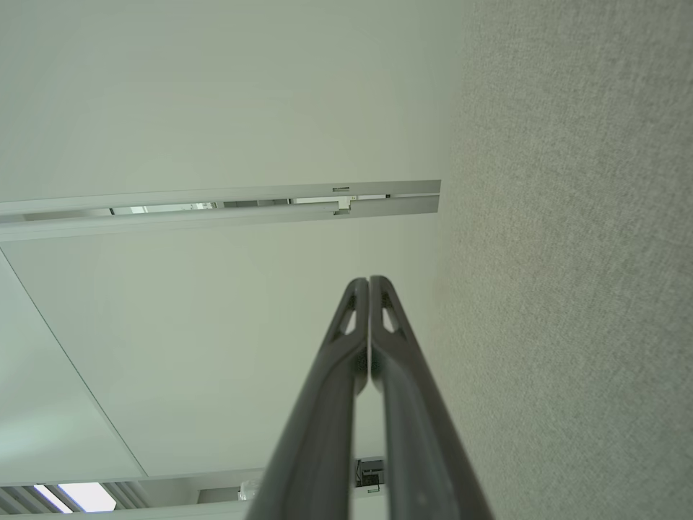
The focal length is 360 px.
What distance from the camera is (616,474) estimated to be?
0.555 feet

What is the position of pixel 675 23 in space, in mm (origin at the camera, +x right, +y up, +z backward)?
(125, 90, -125)

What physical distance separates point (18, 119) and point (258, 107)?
0.45 metres

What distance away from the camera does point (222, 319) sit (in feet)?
2.96

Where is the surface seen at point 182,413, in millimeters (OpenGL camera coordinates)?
(-487, -455, -1062)

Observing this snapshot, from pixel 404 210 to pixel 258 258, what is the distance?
1.153ft

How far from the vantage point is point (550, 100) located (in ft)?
0.67

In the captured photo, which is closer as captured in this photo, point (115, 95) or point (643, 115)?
point (643, 115)

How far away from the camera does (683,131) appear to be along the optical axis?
12.6 cm

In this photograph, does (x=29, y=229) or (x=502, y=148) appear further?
(x=29, y=229)

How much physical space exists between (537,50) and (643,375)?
0.635 ft

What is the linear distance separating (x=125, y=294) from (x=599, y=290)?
92.5 centimetres

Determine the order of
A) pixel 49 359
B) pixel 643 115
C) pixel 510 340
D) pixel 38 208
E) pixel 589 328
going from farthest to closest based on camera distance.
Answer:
pixel 49 359, pixel 38 208, pixel 510 340, pixel 589 328, pixel 643 115

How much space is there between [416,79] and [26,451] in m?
1.53

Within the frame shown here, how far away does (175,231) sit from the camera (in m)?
0.77

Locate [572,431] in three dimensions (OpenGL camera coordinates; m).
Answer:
(0.130, -0.099, -0.200)

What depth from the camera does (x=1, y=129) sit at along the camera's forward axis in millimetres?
660

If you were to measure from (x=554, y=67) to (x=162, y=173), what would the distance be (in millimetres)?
721

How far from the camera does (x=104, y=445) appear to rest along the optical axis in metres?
1.10

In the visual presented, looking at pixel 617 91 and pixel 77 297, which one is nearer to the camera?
pixel 617 91

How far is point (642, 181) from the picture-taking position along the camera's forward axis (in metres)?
0.15

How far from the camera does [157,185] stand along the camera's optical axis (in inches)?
28.92

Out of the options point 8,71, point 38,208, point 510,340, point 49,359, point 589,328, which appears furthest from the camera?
point 49,359
